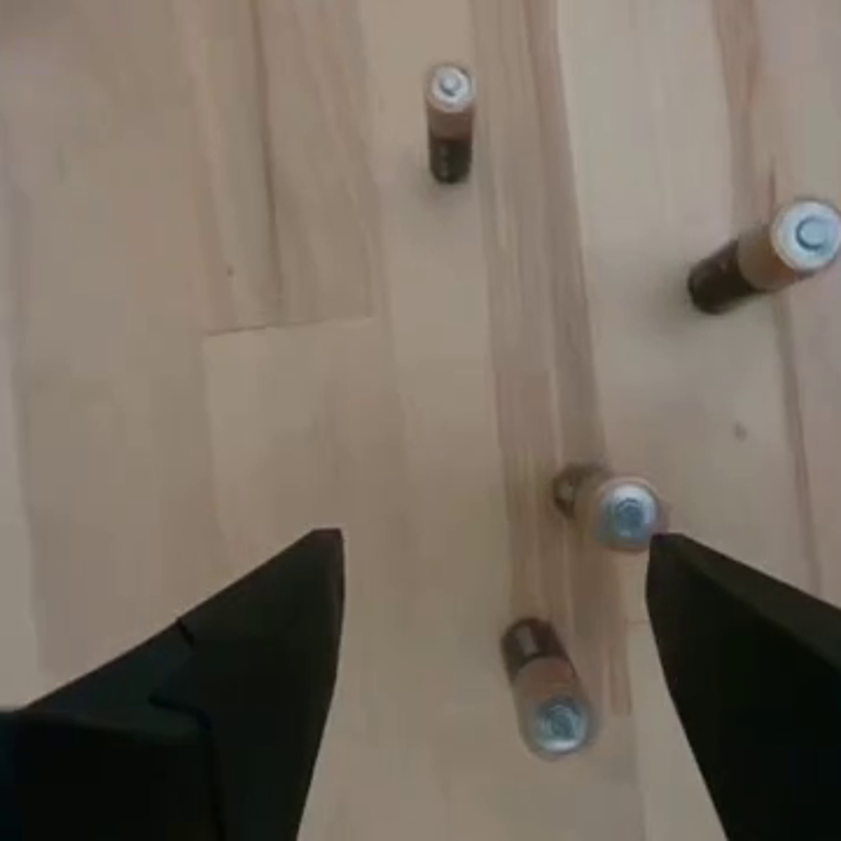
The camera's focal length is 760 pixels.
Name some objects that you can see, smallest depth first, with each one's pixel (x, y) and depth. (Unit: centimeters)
1. copper and black battery: [617, 512], 12.6 cm
2. copper and black battery: [554, 711], 13.0 cm
3. copper and black battery: [449, 89], 13.7 cm

